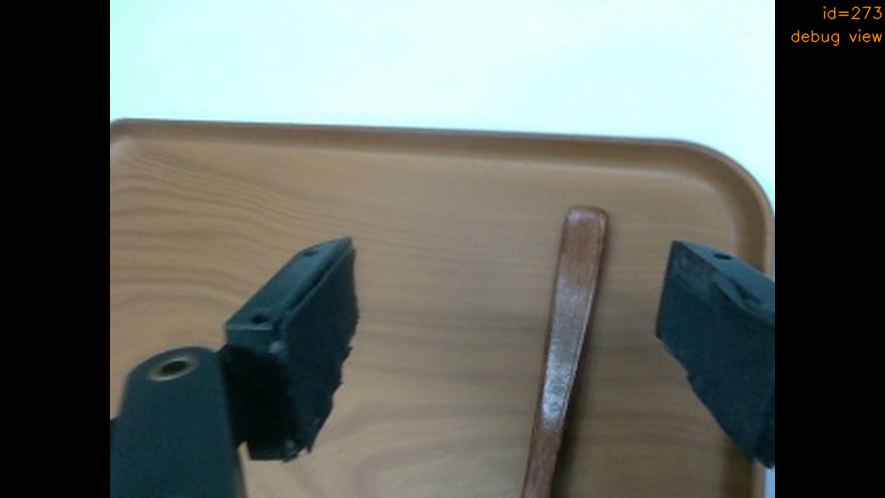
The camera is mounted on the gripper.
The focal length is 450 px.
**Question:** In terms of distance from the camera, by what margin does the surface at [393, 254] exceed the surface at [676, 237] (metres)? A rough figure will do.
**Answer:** 0.04

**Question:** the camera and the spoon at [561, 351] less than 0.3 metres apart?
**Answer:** Yes.

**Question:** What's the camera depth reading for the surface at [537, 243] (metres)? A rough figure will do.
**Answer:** 0.17

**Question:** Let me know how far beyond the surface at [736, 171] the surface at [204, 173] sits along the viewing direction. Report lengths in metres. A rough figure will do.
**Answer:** 0.11

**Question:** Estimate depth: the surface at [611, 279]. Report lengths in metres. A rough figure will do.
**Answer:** 0.16

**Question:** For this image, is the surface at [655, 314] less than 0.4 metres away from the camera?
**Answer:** Yes.

